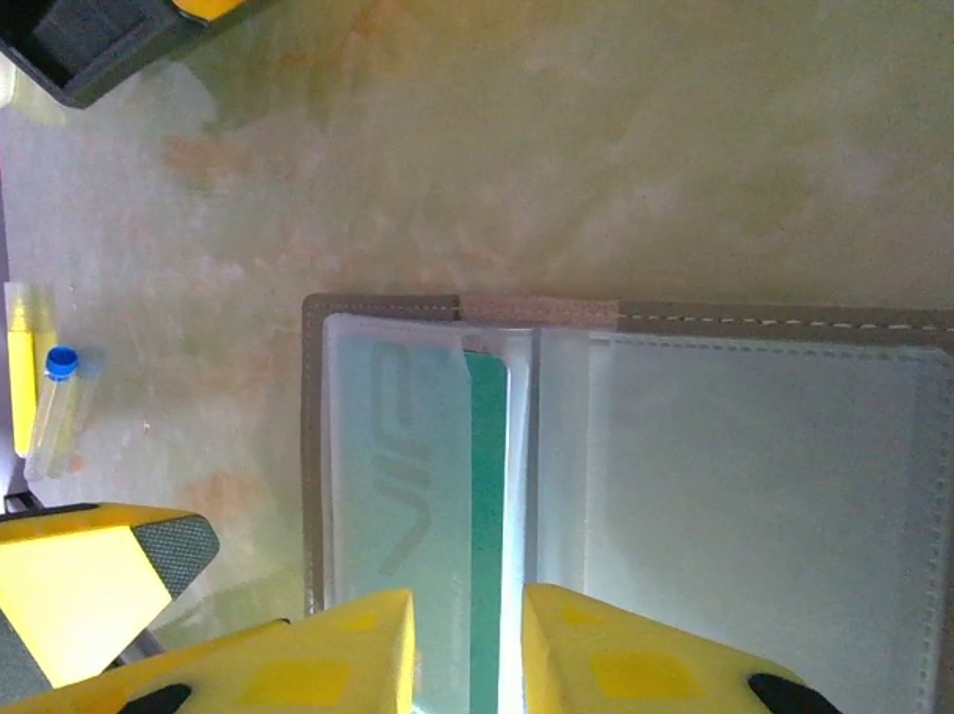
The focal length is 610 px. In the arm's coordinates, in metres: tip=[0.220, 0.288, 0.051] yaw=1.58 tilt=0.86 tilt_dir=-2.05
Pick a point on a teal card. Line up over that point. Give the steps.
Teal card: at (487, 533)
Going straight down, the gripper lands at: (585, 560)
Offset right in the picture ≈ -0.021 m
Offset up in the picture ≈ 0.001 m
Picture right, in the arm's axes = (cos(yaw), sin(yaw)) = (cos(1.58), sin(1.58)) = (-0.009, 1.000)
Picture up, in the arm's axes = (-sin(yaw), cos(yaw)) = (-1.000, -0.009)
Move = offset right * picture right + offset up * picture up = -0.021 * (-0.009, 1.000) + 0.001 * (-1.000, -0.009) = (-0.001, -0.021) m
New position = tip + move = (0.220, 0.288) + (-0.001, -0.021) = (0.219, 0.267) m
Distance to move = sqrt((-0.001)^2 + (-0.021)^2) = 0.021 m
Lined up to begin with (within 0.02 m)? 0.021 >= 0.02, so no
